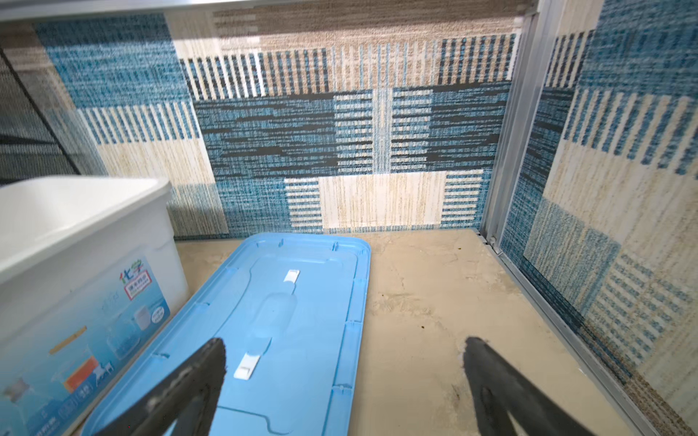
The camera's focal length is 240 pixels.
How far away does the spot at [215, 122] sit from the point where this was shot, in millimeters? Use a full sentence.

In camera coordinates, the spot at [215, 122] has a depth of 453mm.

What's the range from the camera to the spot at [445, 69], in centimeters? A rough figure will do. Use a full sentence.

The z-distance from the camera to the spot at [445, 69] is 41cm.

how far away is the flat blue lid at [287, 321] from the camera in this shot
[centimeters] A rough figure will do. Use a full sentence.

The flat blue lid at [287, 321] has a depth from the camera of 32cm.

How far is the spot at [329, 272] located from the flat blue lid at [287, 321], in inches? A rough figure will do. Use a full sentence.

Measured point to point, the spot at [329, 272] and the flat blue lid at [287, 321] are 4in apart.

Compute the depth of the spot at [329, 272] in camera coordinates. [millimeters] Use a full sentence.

Seen from the camera, the spot at [329, 272] lies at a depth of 397mm.

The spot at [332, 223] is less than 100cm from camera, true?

Yes

